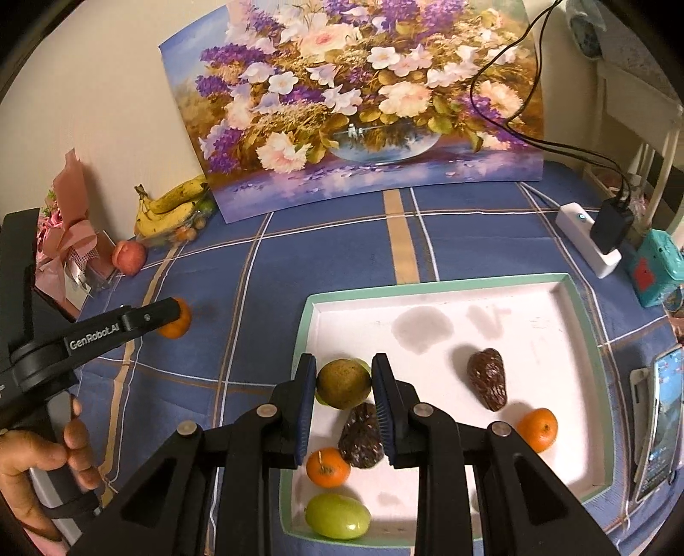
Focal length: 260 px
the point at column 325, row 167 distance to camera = 374 mm
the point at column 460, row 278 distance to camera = 264 mm
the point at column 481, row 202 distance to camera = 331 mm
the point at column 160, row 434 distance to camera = 235 mm
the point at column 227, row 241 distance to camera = 414 mm
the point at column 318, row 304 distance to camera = 272 mm
